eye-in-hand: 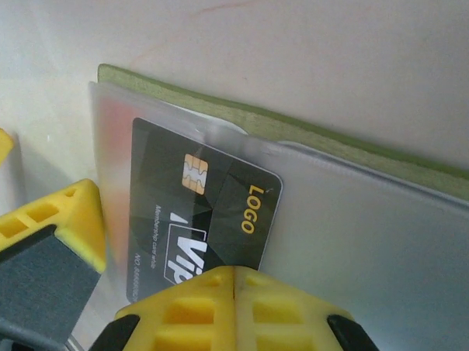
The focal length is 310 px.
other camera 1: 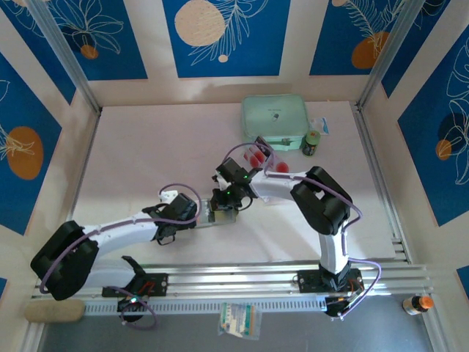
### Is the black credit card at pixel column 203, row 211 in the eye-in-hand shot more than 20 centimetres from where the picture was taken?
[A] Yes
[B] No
[B] No

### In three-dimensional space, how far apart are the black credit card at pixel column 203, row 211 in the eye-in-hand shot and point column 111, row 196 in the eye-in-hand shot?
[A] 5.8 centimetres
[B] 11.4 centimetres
[A] 5.8 centimetres

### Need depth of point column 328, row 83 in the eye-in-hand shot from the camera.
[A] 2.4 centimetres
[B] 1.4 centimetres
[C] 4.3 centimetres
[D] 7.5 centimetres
[D] 7.5 centimetres

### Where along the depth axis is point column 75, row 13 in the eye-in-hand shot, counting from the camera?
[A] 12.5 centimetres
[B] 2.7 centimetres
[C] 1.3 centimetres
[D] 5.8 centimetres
[A] 12.5 centimetres

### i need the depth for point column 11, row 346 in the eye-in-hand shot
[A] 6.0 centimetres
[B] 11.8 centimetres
[B] 11.8 centimetres

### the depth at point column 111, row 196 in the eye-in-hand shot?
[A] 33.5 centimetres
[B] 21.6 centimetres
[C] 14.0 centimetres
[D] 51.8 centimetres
[C] 14.0 centimetres

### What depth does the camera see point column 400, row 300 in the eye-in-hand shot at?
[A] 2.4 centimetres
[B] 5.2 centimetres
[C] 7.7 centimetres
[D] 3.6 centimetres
[C] 7.7 centimetres

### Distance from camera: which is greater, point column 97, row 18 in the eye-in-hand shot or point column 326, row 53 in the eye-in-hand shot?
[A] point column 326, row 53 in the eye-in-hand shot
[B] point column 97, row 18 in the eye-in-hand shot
[B] point column 97, row 18 in the eye-in-hand shot

